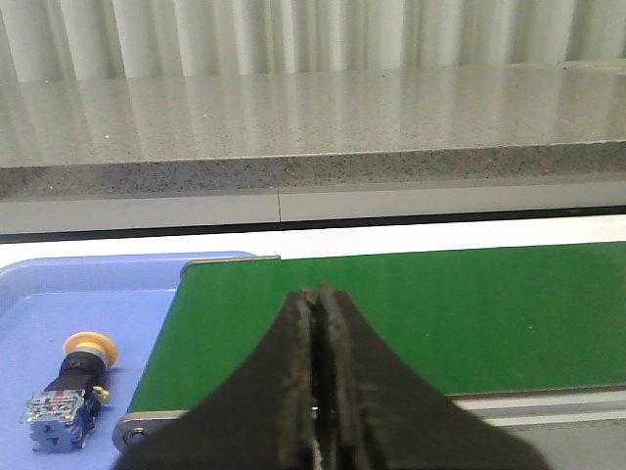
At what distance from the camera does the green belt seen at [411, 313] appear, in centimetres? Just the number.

31

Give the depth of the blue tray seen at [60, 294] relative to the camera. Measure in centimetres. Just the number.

46

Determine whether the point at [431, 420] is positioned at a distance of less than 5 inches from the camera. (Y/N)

Y.

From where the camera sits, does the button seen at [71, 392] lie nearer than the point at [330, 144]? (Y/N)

Y.

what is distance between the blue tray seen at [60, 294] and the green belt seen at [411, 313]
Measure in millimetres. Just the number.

342

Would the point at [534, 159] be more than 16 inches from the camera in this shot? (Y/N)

Y.

